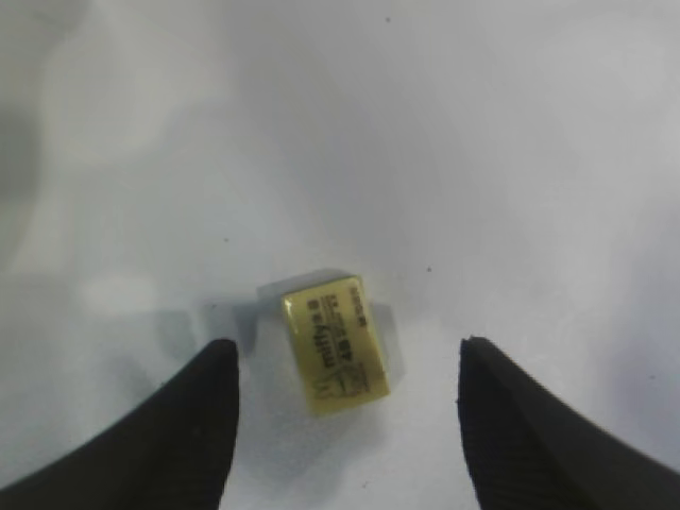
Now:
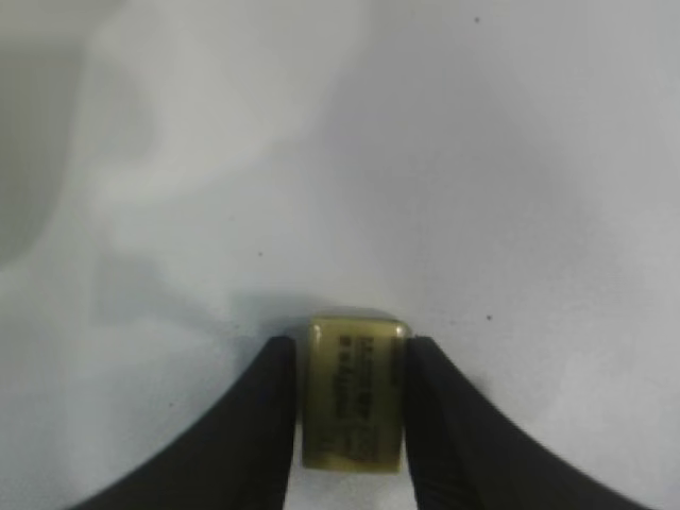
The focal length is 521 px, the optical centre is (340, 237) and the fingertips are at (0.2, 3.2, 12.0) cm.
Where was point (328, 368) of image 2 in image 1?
[306, 331]
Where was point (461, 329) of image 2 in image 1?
[407, 281]
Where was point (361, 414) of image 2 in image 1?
[345, 358]
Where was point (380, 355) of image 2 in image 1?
[345, 306]
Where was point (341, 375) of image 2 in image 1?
[318, 333]
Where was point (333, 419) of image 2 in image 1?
[324, 369]
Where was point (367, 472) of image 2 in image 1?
[364, 402]
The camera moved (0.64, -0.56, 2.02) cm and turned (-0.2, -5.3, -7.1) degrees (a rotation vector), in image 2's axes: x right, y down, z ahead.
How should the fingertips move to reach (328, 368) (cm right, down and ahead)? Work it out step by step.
Same point in image 1: (306, 331)
Lens distortion: small
Without the rotation = (306, 331) rotated by (0.2, 5.3, 7.1) degrees = (343, 327)
Shift in y = 327 - 368 = -41 px
Pixels from centre = 327 - 237 = 90 px
Depth = (focal length · move down - pixels from centre · move ahead) / shift = (521 · (-0.56) - 90 · 2.02) / (-41) = (-291.76 - 181.8) / (-41) = -473.56 / (-41) = 11.6 cm
Right of the camera = (x - centre x) · depth / focal length = (328 - 340) · 11.6 / 521 = -0.3 cm
Down from the camera = (y - centre y) · depth / focal length = (368 - 237) · 11.6 / 521 = 2.9 cm
Offset = (right, down, depth) - fingertips = (-0.3, 2.9, 11.6) - (0.2, 3.2, 12.0) = (-0.5, -0.3, -0.4) cm
Would closing now pinch that exact spot? yes
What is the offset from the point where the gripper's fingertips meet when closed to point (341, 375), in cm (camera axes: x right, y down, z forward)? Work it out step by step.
Same point in image 1: (318, 333)
Lens distortion: small
Without the rotation = (318, 333) rotated by (0.2, 5.3, 7.1) degrees = (355, 331)
Shift in y = 331 - 375 = -44 px
Pixels from centre = 331 - 237 = 94 px
Depth = (focal length · move down - pixels from centre · move ahead) / shift = (521 · (-0.56) - 94 · 2.02) / (-44) = (-291.76 - 189.88) / (-44) = -481.64 / (-44) = 10.9 cm
Right of the camera = (x - centre x) · depth / focal length = (341 - 340) · 10.9 / 521 = 0.0 cm
Down from the camera = (y - centre y) · depth / focal length = (375 - 237) · 10.9 / 521 = 2.9 cm
Offset = (right, down, depth) - fingertips = (0.0, 2.9, 10.9) - (0.2, 3.2, 12.0) = (-0.2, -0.3, -1.1) cm
Would closing now pinch that exact spot? yes
